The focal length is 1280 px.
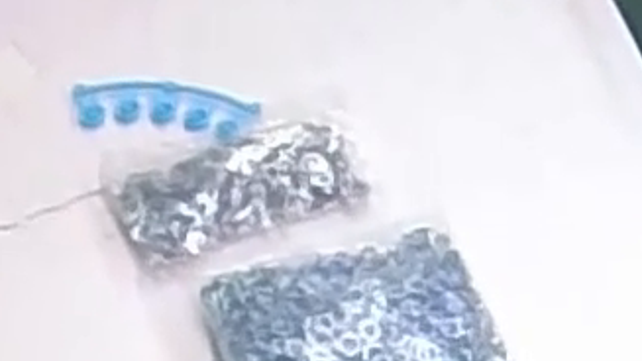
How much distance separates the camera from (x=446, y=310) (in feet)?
1.854

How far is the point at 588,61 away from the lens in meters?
0.704

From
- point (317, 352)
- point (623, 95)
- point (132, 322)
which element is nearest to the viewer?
point (317, 352)

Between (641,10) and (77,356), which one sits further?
(641,10)

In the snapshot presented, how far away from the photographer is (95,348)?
0.619 metres

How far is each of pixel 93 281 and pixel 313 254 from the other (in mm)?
109

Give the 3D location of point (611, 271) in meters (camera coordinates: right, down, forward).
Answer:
(0.144, 0.045, 0.634)

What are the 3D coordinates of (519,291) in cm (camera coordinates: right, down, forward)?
(10.0, 5.6, 64.2)

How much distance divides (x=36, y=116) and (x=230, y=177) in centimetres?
12.0

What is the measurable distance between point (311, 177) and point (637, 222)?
0.544 feet

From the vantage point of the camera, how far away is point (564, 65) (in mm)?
703

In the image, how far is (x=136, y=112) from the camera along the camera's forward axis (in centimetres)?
68.3

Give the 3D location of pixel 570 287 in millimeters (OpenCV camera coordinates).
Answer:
(124, 53, 636)

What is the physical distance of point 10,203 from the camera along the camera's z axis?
63.4 centimetres

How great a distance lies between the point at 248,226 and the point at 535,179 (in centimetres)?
15.8

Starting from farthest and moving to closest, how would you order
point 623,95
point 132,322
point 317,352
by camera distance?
point 623,95
point 132,322
point 317,352

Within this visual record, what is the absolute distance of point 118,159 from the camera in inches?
25.47

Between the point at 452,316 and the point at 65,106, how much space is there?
245mm

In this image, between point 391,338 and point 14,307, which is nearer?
point 391,338

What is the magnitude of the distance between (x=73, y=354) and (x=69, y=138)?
115 millimetres

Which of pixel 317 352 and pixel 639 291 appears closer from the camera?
pixel 317 352

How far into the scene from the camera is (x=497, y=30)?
0.720 metres

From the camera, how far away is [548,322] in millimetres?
628
